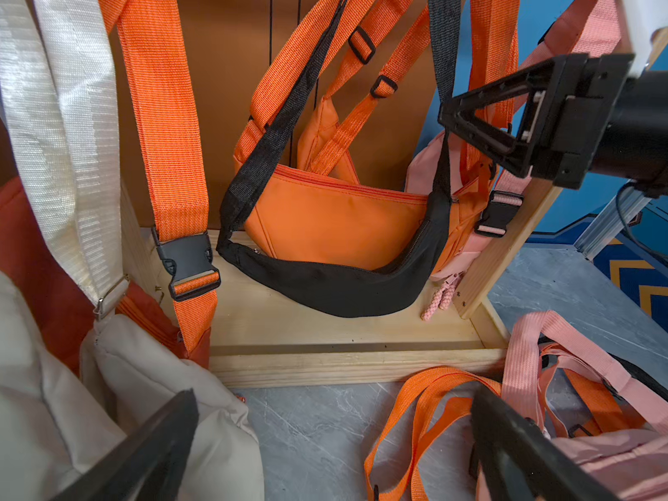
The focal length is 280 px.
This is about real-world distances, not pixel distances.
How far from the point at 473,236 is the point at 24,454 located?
1.518ft

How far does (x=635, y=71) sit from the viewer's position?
15.0 cm

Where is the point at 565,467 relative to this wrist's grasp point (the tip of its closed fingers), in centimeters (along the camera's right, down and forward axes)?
(5.1, -0.4, -3.4)

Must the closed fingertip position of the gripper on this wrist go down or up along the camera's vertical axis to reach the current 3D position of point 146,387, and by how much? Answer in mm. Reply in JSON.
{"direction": "down", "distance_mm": 55}

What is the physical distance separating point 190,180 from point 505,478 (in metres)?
0.245

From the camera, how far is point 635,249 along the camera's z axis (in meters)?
0.689

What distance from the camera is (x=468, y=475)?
33.8 cm

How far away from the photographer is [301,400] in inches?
14.45

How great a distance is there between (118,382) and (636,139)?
0.378 metres

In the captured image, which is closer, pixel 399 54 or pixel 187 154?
pixel 187 154

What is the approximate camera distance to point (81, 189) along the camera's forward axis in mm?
184

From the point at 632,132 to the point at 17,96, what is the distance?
1.123 ft

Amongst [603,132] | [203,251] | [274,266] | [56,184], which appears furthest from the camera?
[274,266]

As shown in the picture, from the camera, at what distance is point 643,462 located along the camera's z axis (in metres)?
0.296

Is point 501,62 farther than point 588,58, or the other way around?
point 501,62

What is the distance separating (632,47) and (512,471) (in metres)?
0.218

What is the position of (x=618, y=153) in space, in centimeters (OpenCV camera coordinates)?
(16.7, -5.3, 16.2)

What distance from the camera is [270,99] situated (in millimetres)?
254

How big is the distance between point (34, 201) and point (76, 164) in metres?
0.033

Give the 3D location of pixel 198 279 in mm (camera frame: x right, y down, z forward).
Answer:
(-120, 24, 249)

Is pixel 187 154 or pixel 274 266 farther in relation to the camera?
pixel 274 266

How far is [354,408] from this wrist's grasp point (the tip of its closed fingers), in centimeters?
31.2

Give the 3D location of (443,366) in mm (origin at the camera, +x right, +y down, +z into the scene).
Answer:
(152, 151, 390)

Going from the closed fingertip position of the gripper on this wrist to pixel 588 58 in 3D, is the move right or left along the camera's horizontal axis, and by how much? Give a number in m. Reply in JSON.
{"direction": "right", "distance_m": 0.137}

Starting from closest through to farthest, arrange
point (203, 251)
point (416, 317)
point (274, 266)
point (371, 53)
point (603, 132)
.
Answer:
point (603, 132)
point (203, 251)
point (371, 53)
point (274, 266)
point (416, 317)

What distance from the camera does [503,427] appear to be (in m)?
0.078

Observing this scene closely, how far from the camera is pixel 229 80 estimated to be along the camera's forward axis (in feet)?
1.384
